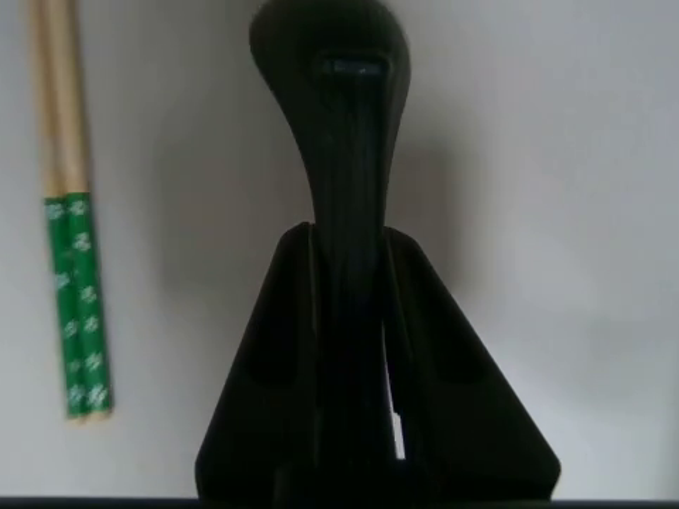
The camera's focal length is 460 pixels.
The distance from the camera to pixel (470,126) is 154mm.
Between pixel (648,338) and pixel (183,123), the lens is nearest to pixel (183,123).
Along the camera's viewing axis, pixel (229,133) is 152mm out.
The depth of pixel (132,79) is 148mm.
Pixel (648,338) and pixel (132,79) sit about 205mm from each other.
